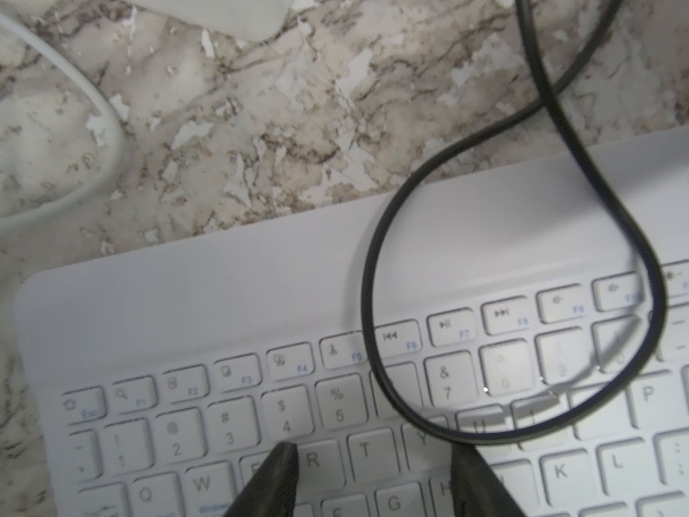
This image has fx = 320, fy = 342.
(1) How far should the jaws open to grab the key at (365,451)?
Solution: ~1.3 centimeters.
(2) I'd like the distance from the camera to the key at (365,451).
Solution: ~9.0 centimeters.
